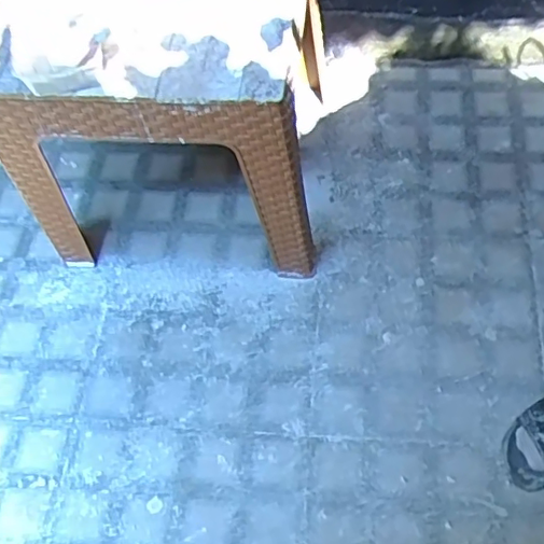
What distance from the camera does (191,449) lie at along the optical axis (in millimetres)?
1054

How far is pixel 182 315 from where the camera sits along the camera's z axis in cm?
116.2

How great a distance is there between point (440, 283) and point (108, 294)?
2.037 ft

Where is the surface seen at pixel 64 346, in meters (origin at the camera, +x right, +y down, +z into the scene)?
(-0.366, 0.131, 1.145)

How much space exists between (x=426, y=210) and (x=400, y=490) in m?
0.55

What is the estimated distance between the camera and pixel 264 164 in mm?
917

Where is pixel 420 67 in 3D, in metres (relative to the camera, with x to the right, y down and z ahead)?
(0.342, -0.471, 1.415)

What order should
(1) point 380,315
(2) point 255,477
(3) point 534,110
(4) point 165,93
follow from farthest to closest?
(3) point 534,110
(1) point 380,315
(2) point 255,477
(4) point 165,93

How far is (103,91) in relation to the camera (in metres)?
0.83

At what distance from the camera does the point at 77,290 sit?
3.929 ft

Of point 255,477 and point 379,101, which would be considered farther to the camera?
point 379,101

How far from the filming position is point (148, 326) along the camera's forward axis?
1.16 metres

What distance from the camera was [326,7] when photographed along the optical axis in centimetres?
128.0

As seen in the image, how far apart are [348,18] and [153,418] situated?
896mm

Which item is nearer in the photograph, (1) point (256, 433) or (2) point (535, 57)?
(1) point (256, 433)

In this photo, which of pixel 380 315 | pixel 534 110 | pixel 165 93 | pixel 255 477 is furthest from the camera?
pixel 534 110

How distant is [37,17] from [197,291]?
523mm

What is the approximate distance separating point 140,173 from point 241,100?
0.53 meters

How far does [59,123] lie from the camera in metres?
0.87

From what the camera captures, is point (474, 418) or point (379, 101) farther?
point (379, 101)

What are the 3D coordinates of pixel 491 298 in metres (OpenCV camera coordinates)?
(0.410, 0.050, 1.145)

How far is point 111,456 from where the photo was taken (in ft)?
3.45

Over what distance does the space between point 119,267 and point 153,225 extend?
110 millimetres
